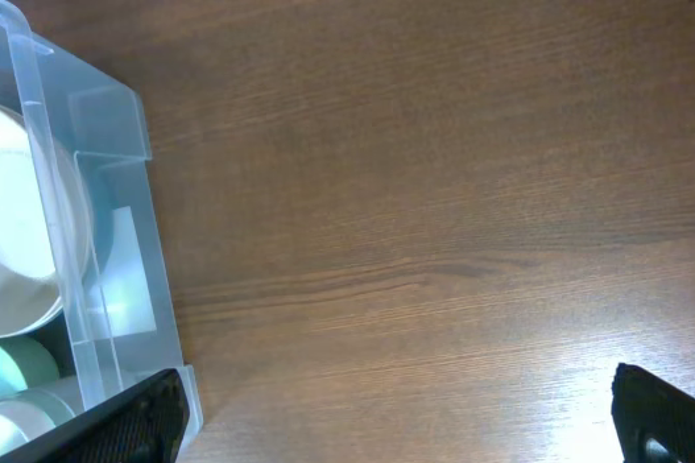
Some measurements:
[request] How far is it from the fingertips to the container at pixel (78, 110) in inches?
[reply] 14.0 in
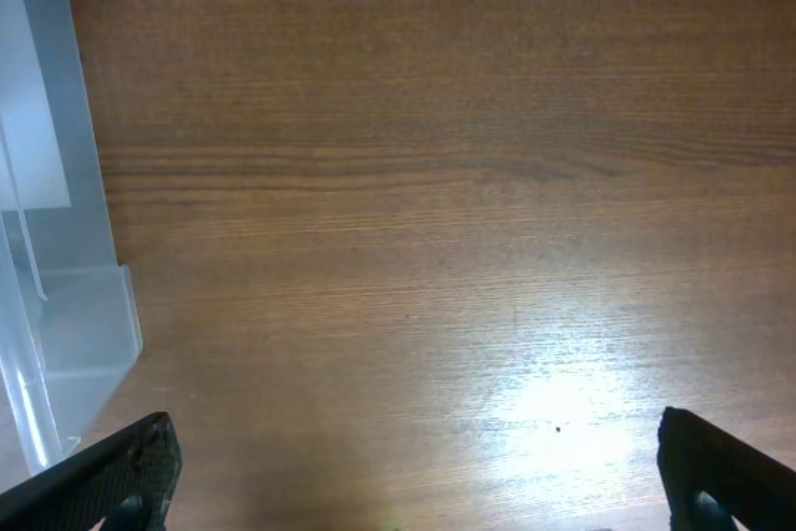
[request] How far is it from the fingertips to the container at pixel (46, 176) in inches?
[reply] 12.2 in
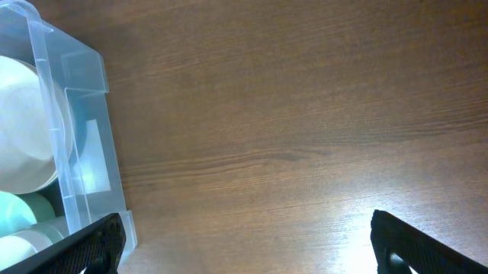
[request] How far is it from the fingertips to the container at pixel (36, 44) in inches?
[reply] 13.1 in
